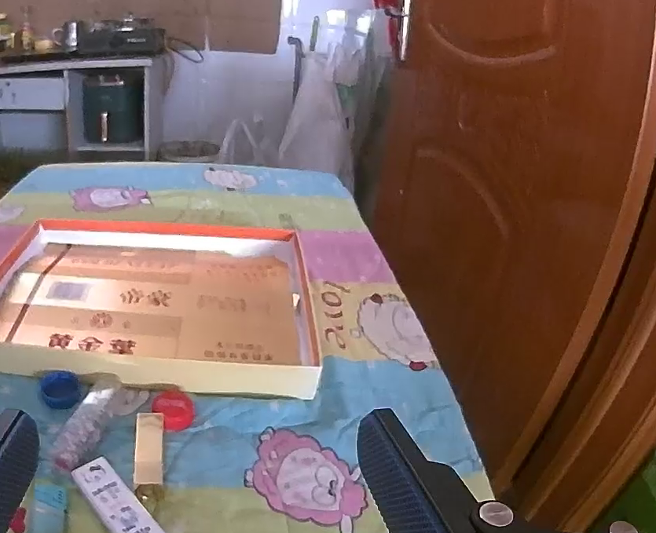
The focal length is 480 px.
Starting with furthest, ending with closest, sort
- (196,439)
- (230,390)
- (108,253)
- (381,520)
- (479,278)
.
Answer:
(479,278) > (108,253) > (230,390) > (196,439) > (381,520)

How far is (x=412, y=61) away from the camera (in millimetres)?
1080

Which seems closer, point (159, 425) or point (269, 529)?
point (269, 529)

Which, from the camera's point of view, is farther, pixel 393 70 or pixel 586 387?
pixel 393 70

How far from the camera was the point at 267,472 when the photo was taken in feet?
0.963

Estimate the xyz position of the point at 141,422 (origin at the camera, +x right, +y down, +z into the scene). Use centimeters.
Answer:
(-11.8, 10.3, 28.7)

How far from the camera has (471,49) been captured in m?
0.814

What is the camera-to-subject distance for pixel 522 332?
69.4cm

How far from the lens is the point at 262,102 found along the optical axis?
2208 millimetres

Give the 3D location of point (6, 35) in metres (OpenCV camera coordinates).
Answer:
(-1.440, -1.144, 1.739)

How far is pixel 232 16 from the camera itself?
2.016 m

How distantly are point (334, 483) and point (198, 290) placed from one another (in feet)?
0.779

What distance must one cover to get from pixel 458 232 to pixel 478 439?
0.374 m

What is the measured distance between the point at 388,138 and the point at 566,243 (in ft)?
2.408

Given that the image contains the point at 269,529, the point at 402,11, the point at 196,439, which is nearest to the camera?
the point at 269,529

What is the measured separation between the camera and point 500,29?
71.0 cm

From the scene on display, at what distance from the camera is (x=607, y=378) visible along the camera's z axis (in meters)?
0.544

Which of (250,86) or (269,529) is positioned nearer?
(269,529)

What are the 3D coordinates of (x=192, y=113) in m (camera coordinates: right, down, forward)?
(-0.616, -0.733, 2.157)

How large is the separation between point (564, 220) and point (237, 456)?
0.526 m

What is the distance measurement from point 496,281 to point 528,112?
0.271 meters

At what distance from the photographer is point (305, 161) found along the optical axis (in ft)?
5.532

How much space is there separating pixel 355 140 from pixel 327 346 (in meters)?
1.463
